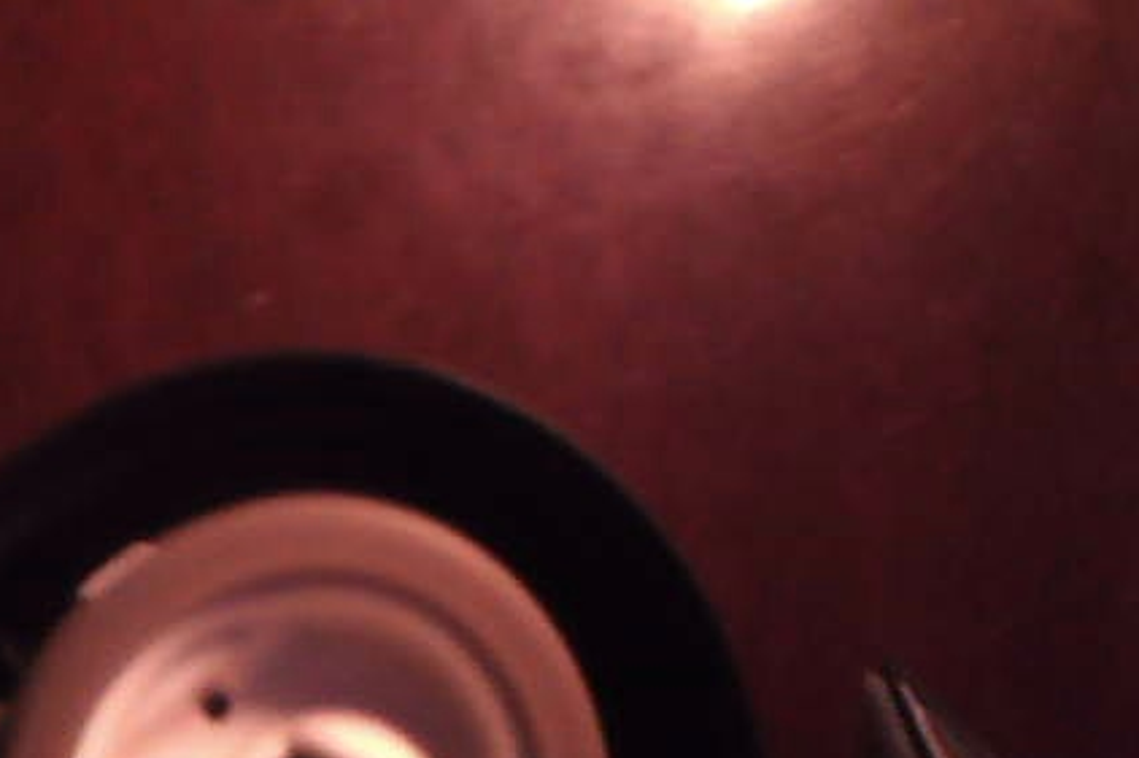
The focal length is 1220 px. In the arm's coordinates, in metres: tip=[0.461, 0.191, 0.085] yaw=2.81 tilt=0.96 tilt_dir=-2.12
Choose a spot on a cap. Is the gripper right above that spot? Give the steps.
Cap: pixel (309, 648)
Spot straight below the gripper: (394, 686)
Offset right in the picture ≈ -0.008 m
Offset up in the picture ≈ 0.002 m
Picture right, in the arm's axes = (cos(yaw), sin(yaw)) = (cos(2.81), sin(2.81)) = (-0.946, 0.326)
Picture up, in the arm's axes = (-sin(yaw), cos(yaw)) = (-0.326, -0.946)
Move = offset right × picture right + offset up × picture up = -0.008 × (-0.946, 0.326) + 0.002 × (-0.326, -0.946) = (0.007, -0.005) m
Goal = tip + move = (0.461, 0.191) + (0.007, -0.005) = (0.468, 0.186) m
Length of the move = √(0.007² + (-0.005)²) = 0.009 m
Lined up (within 0.02 m)? 0.009 < 0.02, so yes
